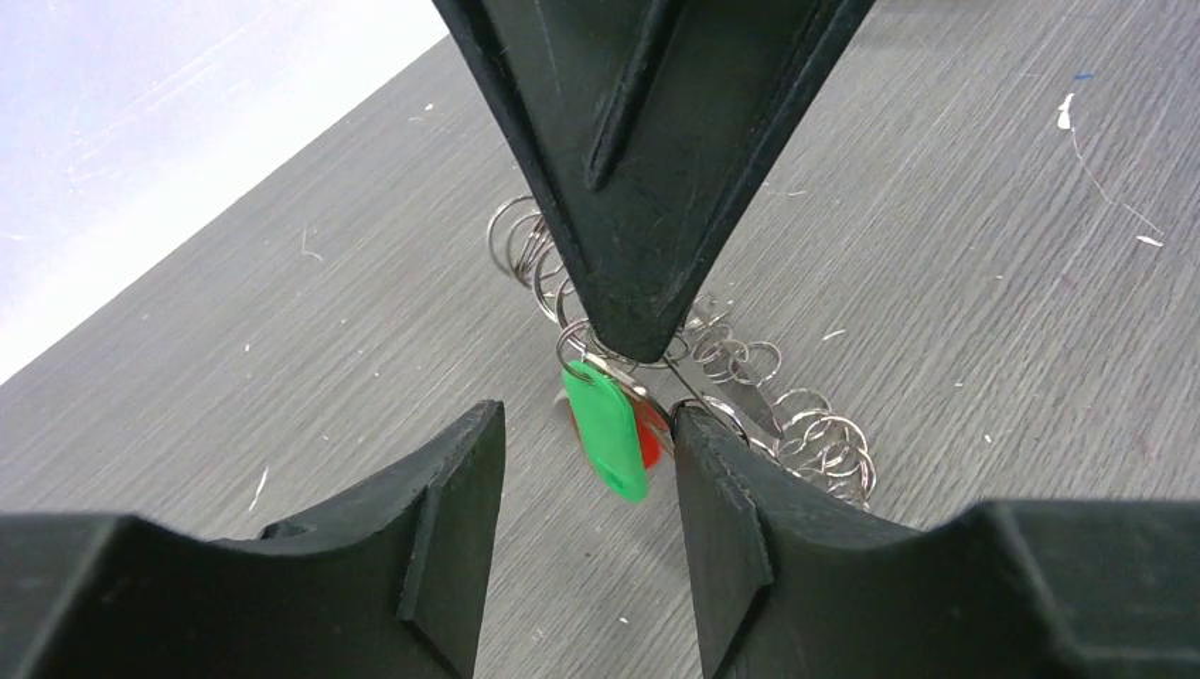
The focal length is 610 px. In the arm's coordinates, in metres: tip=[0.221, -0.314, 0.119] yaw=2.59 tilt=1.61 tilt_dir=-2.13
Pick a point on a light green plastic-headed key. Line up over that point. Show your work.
Light green plastic-headed key: at (606, 423)
Going straight down, the gripper lands at: (589, 416)
Offset right in the picture ≈ 0.008 m
Offset up in the picture ≈ -0.009 m
Picture right, in the arm's axes = (cos(yaw), sin(yaw)) = (cos(2.59), sin(2.59)) = (-0.852, 0.524)
Picture up, in the arm's axes = (-sin(yaw), cos(yaw)) = (-0.524, -0.852)
Move = offset right × picture right + offset up × picture up = 0.008 × (-0.852, 0.524) + (-0.009) × (-0.524, -0.852) = (-0.002, 0.012) m
Goal = tip + move = (0.221, -0.314) + (-0.002, 0.012) = (0.219, -0.302) m
Length of the move = √((-0.002)² + 0.012²) = 0.012 m
Lined up already (within 0.02 m)? 0.012 < 0.02, so yes
